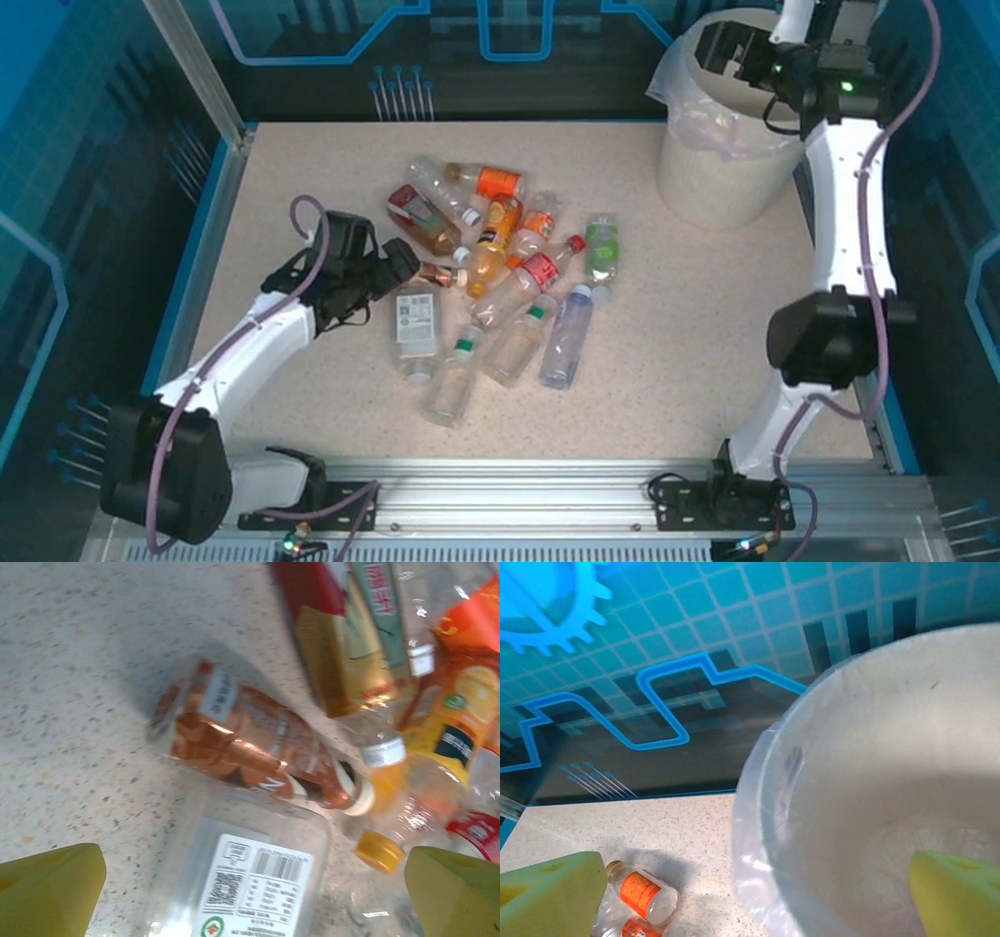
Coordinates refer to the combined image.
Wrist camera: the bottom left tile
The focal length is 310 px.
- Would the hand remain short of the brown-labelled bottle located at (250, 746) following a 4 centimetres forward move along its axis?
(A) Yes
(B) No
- (A)
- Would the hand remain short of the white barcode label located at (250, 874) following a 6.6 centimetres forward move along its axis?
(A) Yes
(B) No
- (B)
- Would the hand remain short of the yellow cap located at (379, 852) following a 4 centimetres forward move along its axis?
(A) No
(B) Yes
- (B)
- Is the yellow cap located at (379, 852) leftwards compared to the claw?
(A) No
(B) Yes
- (A)
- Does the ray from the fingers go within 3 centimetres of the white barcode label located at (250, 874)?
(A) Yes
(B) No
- (B)
